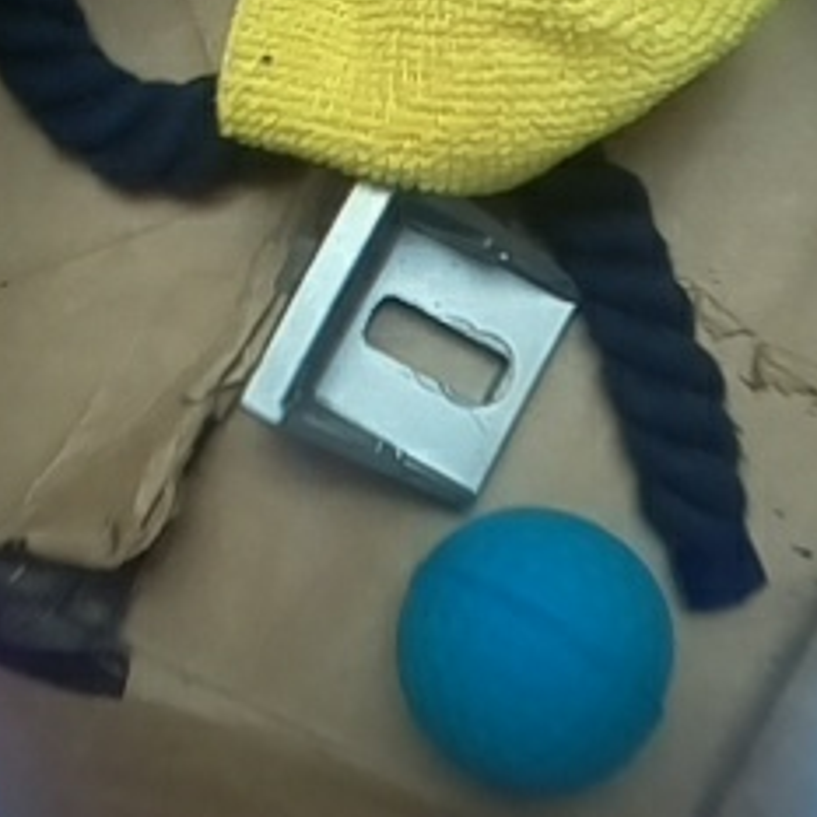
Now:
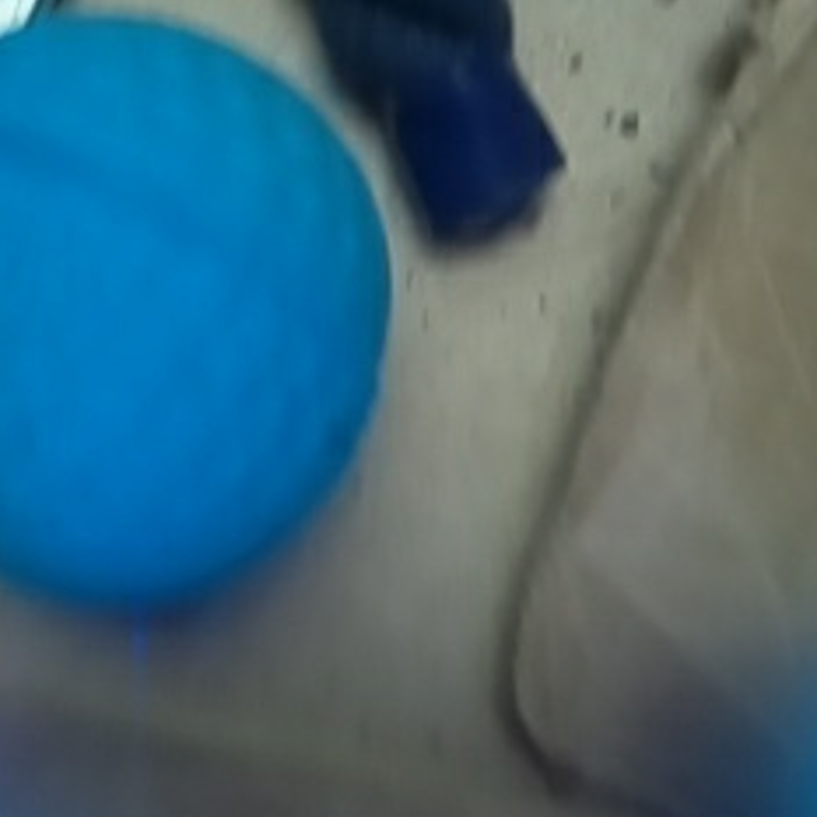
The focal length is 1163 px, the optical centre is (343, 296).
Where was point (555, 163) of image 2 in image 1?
[761, 581]
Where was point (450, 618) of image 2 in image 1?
[672, 812]
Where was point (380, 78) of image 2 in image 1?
[671, 528]
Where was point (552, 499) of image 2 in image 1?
[735, 757]
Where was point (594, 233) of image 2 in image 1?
[777, 614]
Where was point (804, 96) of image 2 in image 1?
out of view
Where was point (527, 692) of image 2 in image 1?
out of view
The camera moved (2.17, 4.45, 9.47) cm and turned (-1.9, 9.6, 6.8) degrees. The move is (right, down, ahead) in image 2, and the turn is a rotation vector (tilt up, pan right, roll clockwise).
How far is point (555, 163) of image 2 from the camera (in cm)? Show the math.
In image 1: (761, 581)
Lens distortion: small
Without the rotation = (761, 581) rotated by (1.9, -9.6, -6.8) degrees = (576, 491)
Parallax in y = 491 - 163 = 328 px
Pixels from centre = 491 - 296 = 195 px
Depth = (focal length * move down - pixels from centre * move ahead) / parallax = (1163 * 4.45 - 195 * 9.47) / 328 = (5175.35 - 1846.65) / 328 = 3328.7 / 328 = 10.1 cm
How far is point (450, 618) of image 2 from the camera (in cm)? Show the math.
In image 1: (672, 812)
Lens distortion: too large to triangulate
Depth ~ 9.9 cm
